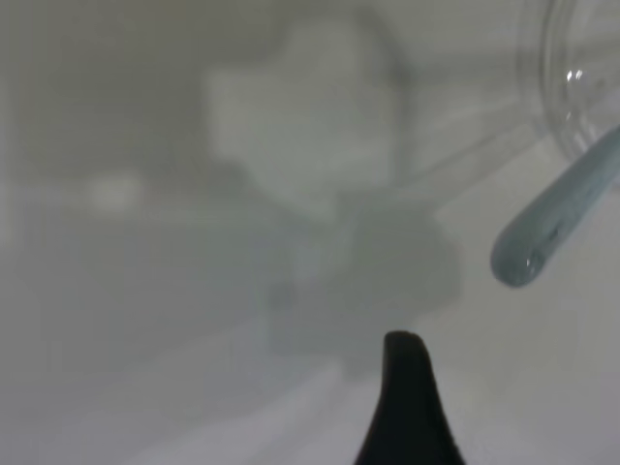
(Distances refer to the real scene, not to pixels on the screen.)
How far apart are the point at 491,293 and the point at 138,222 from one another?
11.9cm

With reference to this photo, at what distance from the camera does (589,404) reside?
0.764 feet

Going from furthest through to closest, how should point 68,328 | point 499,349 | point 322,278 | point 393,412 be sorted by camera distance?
point 499,349, point 322,278, point 68,328, point 393,412

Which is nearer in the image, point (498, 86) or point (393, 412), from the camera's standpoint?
point (393, 412)

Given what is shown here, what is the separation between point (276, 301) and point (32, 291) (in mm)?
66

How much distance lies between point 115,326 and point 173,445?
4.2cm

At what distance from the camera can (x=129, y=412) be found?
171 mm

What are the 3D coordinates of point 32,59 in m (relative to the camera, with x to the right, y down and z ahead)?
(-0.067, -0.043, 0.142)

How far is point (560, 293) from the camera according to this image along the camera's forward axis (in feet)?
0.70

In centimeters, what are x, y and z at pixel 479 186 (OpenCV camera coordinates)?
(5.2, -1.7, 19.2)

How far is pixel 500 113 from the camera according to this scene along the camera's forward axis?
188 millimetres

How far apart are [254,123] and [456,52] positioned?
2.55 inches

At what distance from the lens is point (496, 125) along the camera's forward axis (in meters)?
0.19

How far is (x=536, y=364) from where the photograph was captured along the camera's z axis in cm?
21.9

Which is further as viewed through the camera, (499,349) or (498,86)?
(499,349)

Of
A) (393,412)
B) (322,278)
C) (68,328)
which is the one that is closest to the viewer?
(393,412)

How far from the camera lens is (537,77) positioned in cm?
18.8

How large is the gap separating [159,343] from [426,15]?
121mm

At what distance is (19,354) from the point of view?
6.17 inches

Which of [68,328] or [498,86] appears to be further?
[498,86]

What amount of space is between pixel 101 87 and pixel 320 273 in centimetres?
7.9

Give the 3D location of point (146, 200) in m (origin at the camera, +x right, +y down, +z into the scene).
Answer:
(-0.045, -0.010, 0.158)

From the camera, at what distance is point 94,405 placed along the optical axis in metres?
0.17
